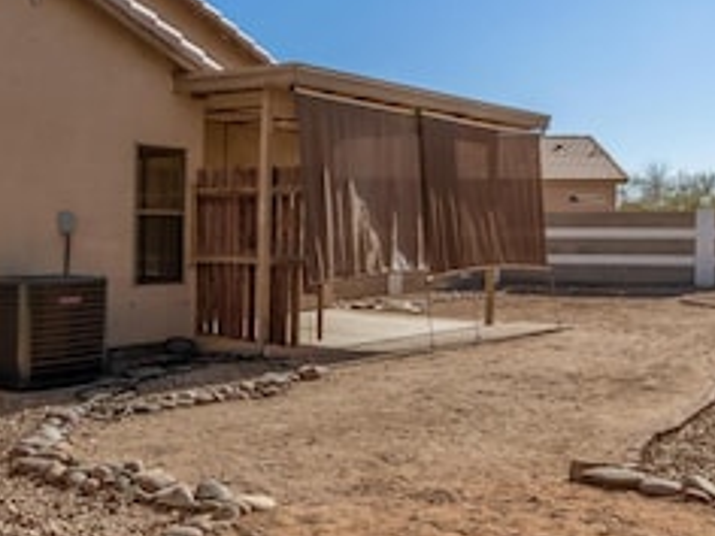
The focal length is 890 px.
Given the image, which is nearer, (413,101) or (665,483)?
(665,483)

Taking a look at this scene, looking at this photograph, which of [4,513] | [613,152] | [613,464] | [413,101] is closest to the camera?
[4,513]

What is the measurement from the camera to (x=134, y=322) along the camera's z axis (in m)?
9.01

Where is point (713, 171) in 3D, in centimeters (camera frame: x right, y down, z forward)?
(1466, -411, 3807)

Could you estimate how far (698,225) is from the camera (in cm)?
1960

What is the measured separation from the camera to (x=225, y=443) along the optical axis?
5.67m

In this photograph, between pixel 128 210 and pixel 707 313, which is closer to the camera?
pixel 128 210

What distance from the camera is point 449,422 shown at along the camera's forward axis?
6438 millimetres

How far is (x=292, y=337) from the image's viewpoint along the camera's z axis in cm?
907

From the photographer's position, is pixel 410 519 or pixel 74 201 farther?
pixel 74 201

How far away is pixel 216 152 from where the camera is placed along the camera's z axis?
10.6 metres

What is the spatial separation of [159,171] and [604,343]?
5.59 m

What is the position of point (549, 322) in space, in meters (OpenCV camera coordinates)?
(2.71, 0.76, 13.04)

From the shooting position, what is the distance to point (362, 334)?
10.6 meters

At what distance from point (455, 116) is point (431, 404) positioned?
4614 millimetres

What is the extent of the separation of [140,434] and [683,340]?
755 centimetres

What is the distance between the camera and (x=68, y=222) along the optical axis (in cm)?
811

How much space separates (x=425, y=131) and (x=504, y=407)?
3985 mm

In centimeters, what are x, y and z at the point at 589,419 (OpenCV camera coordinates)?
(164, 107, 657)

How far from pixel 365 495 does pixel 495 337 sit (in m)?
6.45

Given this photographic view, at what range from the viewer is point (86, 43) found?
833 cm

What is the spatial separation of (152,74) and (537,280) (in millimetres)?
13012

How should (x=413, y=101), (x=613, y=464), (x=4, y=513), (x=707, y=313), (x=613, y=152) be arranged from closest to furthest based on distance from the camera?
1. (x=4, y=513)
2. (x=613, y=464)
3. (x=413, y=101)
4. (x=707, y=313)
5. (x=613, y=152)
